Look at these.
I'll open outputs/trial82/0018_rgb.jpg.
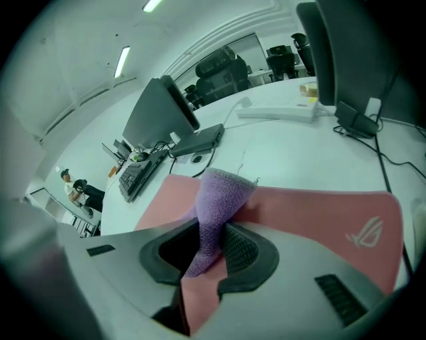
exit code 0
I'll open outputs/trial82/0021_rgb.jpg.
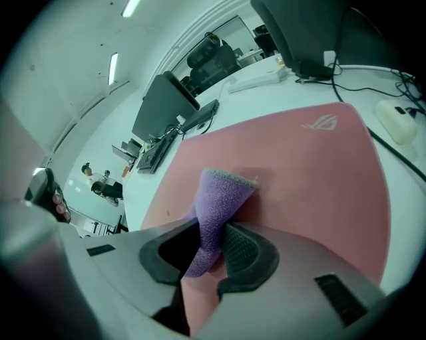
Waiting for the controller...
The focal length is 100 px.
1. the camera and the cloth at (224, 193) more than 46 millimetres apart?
Yes.
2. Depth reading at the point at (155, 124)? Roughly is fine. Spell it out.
Five hundred ninety-three millimetres.
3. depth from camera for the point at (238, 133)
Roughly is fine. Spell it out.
One hundred eighty-eight millimetres.
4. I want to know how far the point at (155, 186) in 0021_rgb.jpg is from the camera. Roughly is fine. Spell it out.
Three hundred twenty-nine millimetres.
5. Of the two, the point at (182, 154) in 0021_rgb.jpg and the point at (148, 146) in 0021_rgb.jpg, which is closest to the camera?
The point at (182, 154) in 0021_rgb.jpg.
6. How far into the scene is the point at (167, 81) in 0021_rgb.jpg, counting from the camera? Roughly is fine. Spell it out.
Three hundred seven millimetres.
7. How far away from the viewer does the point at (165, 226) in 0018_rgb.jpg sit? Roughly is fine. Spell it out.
Seventy-six millimetres.
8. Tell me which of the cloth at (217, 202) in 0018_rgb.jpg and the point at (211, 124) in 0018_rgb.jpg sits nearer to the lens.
The cloth at (217, 202) in 0018_rgb.jpg.
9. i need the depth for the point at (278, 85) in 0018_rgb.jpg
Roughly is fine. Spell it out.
Four hundred three millimetres.
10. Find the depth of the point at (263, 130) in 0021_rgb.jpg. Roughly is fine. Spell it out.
One hundred fifty-three millimetres.
